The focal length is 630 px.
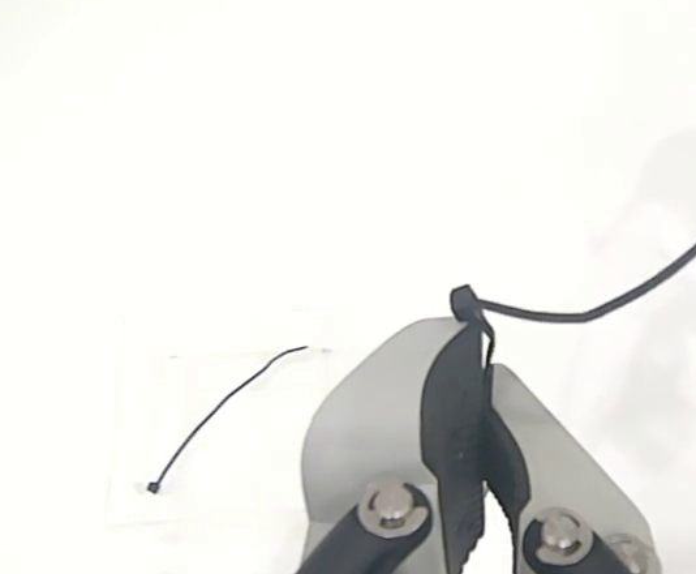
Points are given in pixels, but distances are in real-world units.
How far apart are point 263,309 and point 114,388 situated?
0.081m

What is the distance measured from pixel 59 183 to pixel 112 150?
0.034 m

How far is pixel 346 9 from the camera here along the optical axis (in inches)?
17.24

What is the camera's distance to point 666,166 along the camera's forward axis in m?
0.376

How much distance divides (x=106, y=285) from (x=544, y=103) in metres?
0.279

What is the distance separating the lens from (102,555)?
283mm

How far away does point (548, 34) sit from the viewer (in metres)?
0.428

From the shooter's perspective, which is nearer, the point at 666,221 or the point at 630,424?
the point at 630,424

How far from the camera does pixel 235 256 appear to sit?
353 mm

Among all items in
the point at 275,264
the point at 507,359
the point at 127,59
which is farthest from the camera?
the point at 127,59

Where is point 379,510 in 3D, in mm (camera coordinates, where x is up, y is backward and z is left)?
(-32, -89, -4)

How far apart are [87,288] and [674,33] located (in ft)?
1.355

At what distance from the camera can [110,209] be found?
36.8 cm

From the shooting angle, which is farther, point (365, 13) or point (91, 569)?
point (365, 13)

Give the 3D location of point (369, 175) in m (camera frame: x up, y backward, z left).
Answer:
(0.064, -0.377, -0.014)

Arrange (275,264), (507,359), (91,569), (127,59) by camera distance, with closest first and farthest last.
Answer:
(91,569)
(507,359)
(275,264)
(127,59)

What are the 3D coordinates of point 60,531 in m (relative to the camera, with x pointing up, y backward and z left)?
(-0.109, -0.289, 0.127)

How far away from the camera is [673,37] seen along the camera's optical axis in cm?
42.7

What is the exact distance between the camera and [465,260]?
0.349 meters

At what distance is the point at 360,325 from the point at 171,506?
125 mm

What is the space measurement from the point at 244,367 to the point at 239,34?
223 millimetres

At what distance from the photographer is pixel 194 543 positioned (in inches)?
11.17

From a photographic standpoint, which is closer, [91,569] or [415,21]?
[91,569]
